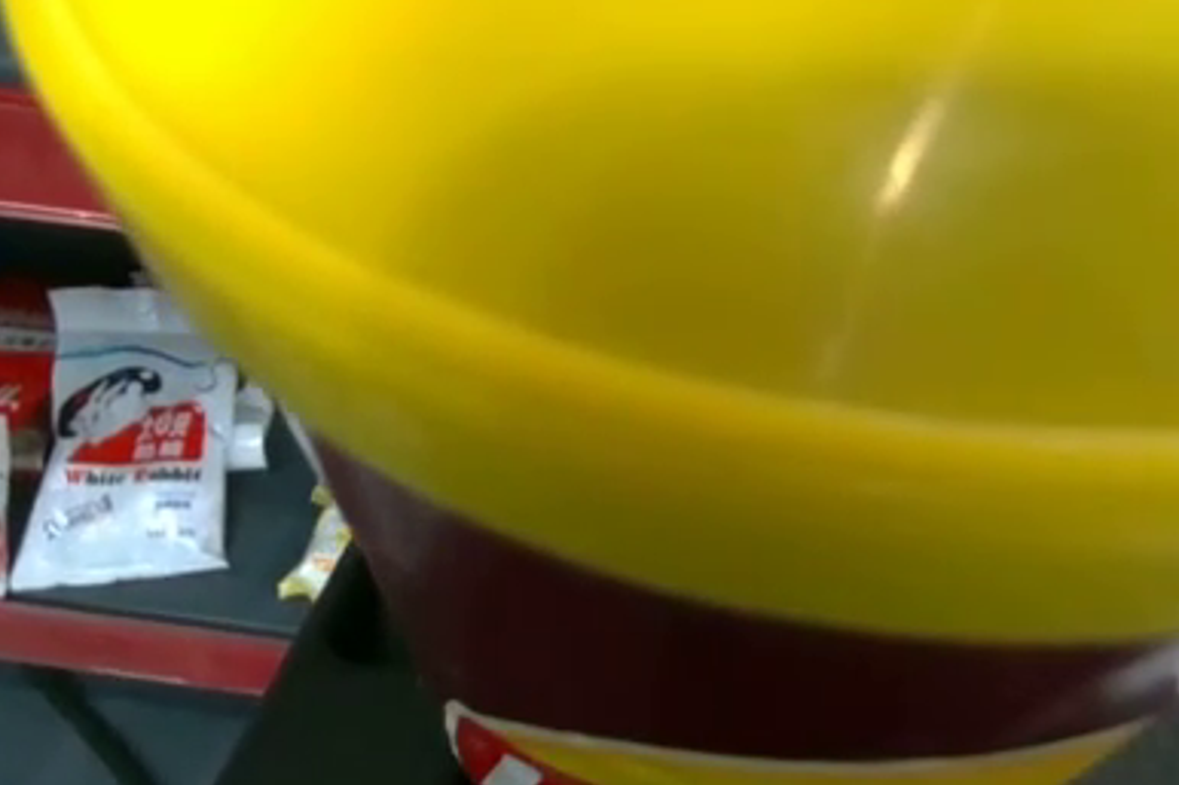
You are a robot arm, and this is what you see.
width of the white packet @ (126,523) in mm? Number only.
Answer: 116
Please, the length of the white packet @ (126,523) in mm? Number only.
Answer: 207
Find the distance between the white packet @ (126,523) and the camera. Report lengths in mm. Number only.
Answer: 659
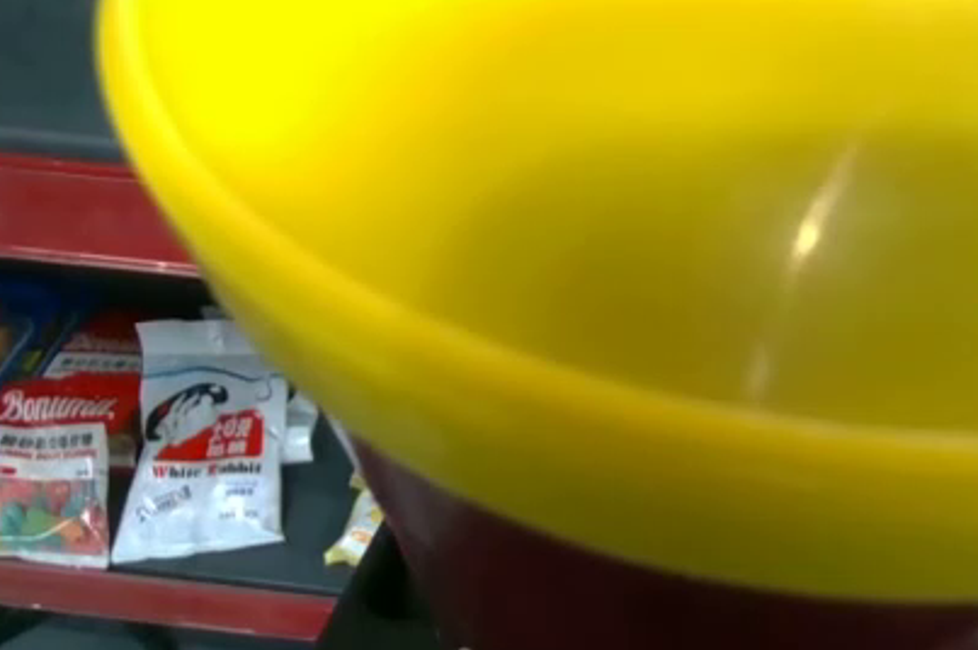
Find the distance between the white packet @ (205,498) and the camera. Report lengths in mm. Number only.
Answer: 659
